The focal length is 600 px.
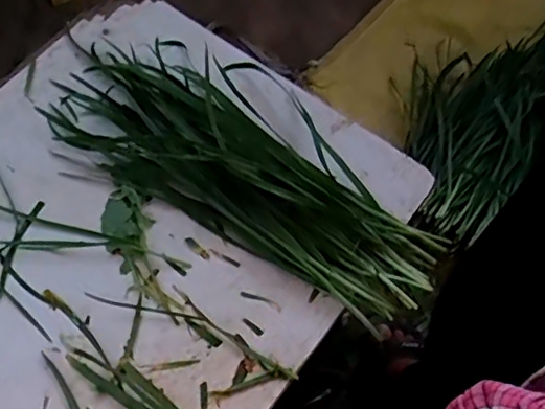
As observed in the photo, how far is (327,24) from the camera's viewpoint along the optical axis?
94.5cm

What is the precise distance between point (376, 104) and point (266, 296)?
48.3cm

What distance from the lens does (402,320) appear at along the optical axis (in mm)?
758

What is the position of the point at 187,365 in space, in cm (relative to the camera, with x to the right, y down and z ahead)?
(-6.7, 12.7, 46.7)

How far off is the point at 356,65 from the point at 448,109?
15.4 cm

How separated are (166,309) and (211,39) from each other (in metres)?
0.277

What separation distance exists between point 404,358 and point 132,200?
1.183 feet

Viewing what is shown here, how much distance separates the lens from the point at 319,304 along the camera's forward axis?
1.604ft

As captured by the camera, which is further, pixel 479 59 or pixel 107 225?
pixel 479 59

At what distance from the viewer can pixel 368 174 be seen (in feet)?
1.785

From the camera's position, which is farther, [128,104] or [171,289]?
[128,104]

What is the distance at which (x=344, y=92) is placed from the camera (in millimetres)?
901

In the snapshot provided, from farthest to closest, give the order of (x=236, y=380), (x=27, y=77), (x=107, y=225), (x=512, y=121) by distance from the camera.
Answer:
(x=512, y=121) → (x=27, y=77) → (x=107, y=225) → (x=236, y=380)

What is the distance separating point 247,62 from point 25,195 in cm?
24.2

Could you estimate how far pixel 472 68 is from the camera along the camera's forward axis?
3.004ft

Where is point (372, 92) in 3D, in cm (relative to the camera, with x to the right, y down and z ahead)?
(15.0, -16.8, 89.7)

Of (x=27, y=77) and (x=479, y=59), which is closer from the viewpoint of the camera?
(x=27, y=77)

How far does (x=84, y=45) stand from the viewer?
58.7cm

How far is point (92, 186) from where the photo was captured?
52.8 centimetres

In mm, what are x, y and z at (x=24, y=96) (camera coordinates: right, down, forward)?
(-239, -104, 567)

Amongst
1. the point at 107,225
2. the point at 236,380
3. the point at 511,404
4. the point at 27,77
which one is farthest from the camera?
the point at 27,77

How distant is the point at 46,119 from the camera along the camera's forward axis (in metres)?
0.554

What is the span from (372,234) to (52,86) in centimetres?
33.6
